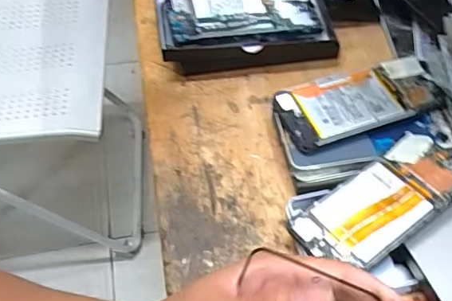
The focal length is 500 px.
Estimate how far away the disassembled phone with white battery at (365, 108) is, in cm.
49.1
